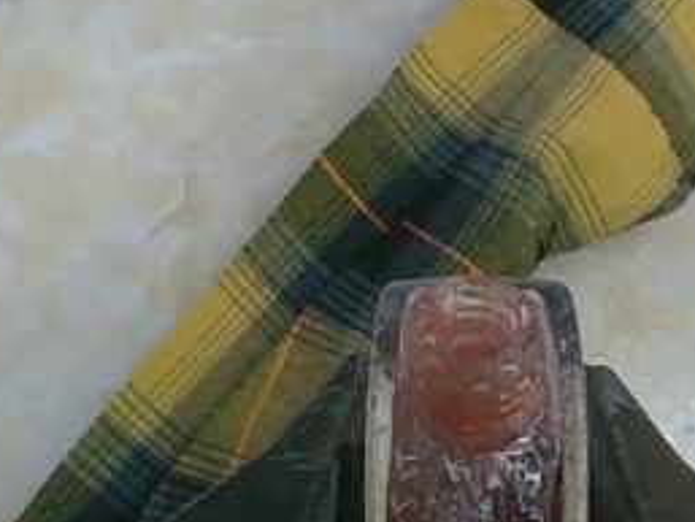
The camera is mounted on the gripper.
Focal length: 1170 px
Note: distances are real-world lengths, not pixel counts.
The segment joining point (x=123, y=339) and point (x=239, y=390) has a length of 65 mm.
From the viewpoint of this photo, point (x=677, y=136) is 373 mm away.
Checking point (x=239, y=390) against point (x=90, y=90), the farther from the camera turns out to be point (x=90, y=90).
Point (x=123, y=339) has a depth from the camera of 388 mm.
The range from the camera to point (x=588, y=50) is 366 mm.
